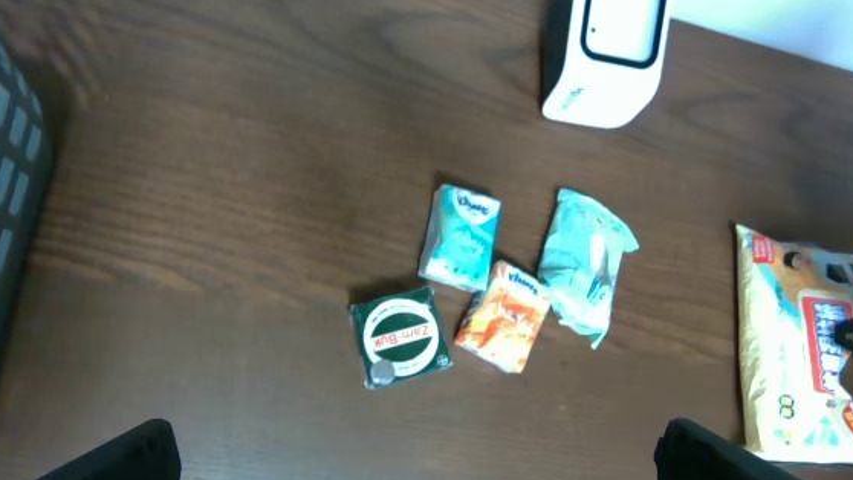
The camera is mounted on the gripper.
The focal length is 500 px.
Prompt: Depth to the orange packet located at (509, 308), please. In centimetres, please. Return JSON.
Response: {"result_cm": 37.8}

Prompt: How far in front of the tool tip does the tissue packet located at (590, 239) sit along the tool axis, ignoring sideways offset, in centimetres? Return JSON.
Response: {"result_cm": 30.2}

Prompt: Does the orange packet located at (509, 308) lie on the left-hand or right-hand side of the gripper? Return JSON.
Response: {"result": "right"}

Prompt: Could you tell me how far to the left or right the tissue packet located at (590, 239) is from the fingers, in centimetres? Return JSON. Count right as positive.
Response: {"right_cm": 14.3}

